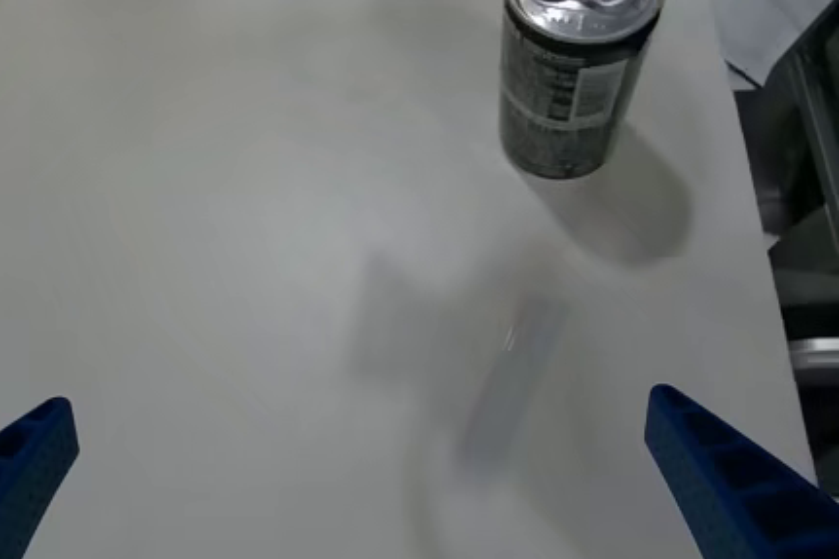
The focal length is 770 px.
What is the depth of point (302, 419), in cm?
30.3
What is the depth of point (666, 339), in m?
0.30
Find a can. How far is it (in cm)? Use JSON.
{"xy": [577, 24], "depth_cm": 24.4}
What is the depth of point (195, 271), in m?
0.34
